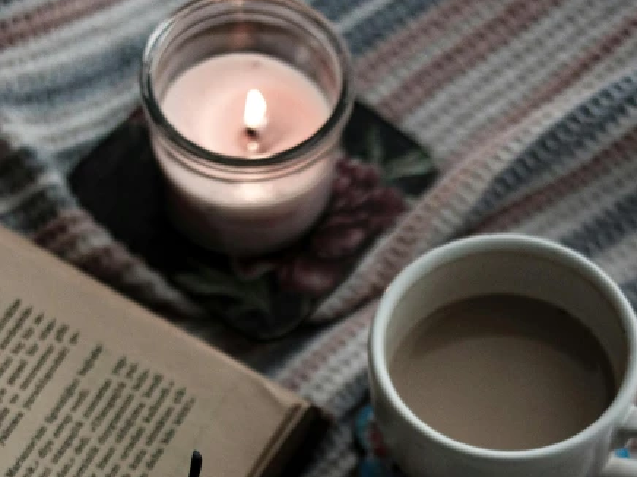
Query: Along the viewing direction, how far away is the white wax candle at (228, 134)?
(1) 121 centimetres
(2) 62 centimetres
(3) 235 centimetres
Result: 2
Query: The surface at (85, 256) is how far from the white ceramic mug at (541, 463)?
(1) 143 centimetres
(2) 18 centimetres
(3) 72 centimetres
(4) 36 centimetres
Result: 2
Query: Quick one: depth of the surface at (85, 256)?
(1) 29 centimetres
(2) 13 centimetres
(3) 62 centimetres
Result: 3
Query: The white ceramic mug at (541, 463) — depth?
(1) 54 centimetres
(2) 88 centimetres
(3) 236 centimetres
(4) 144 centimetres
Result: 1
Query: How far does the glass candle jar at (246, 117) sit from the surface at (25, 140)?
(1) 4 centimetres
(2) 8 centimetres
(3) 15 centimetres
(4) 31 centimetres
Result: 2
